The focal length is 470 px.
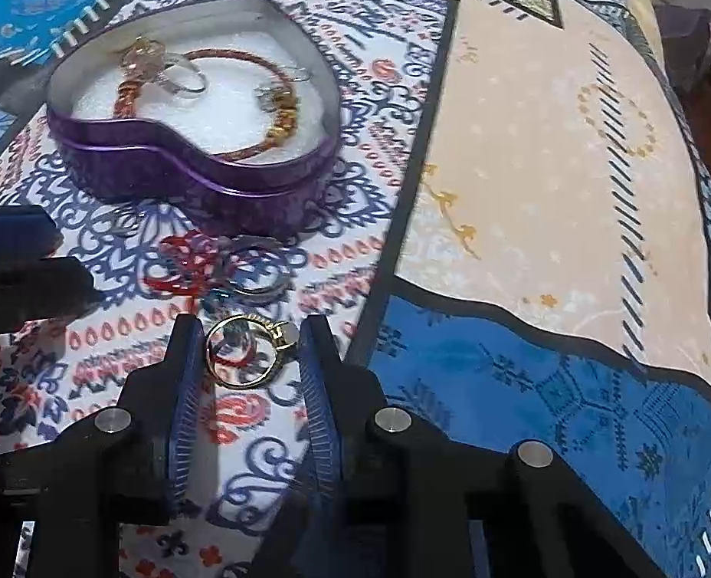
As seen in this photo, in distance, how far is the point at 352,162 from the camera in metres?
0.170

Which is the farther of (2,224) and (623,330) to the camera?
(623,330)

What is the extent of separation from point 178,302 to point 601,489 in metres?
0.138

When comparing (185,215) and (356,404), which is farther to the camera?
(185,215)

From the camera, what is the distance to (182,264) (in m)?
0.135

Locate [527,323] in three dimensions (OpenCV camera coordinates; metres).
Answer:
(0.058, 0.013, 0.152)

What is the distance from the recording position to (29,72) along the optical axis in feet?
0.550

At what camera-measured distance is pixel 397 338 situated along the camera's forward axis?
5.41 inches

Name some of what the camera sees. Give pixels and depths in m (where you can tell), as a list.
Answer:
- bedspread (566, 136): 0.207 m
- red braided bracelet (282, 105)
- purple heart-shaped tin (183, 174): 0.125 m
- gold ring (247, 347)
- red knot charm (187, 262): 0.136 m

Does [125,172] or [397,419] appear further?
[125,172]

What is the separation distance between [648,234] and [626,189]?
27mm

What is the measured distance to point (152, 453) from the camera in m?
0.072

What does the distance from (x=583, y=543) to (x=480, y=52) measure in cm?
23.0

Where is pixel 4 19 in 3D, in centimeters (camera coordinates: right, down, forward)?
(-19.5, -15.1, 18.1)

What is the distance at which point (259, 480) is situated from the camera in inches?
4.14

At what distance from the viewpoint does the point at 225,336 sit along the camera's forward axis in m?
0.126

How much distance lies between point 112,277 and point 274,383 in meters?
0.059

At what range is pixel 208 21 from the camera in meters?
0.161
